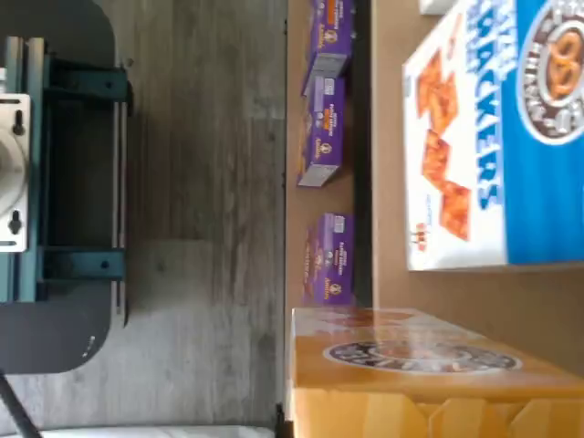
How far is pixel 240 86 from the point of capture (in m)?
1.102

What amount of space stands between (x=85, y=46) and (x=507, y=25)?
654 millimetres

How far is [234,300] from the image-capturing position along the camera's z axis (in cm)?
105.2

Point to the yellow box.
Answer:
(428, 365)

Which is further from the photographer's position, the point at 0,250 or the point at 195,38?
the point at 195,38

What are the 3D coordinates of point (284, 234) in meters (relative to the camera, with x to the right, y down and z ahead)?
(-0.030, 0.009, 1.043)

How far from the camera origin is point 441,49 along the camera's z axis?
12.07 inches

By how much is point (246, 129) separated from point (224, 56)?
0.505 feet

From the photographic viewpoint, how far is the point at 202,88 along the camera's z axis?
3.583 ft

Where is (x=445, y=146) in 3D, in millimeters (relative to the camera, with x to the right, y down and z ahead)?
(78, -44, 295)

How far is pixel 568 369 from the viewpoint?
368 millimetres

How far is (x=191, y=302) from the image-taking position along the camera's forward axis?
1.042 m

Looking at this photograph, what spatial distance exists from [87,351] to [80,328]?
0.031 m

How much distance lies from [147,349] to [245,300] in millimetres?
201

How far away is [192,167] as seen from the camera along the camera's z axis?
1.072 meters

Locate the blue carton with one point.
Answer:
[494,137]

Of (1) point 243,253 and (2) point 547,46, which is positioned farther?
(1) point 243,253

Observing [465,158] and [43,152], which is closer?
[465,158]

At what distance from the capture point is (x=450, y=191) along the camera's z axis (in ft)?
0.951
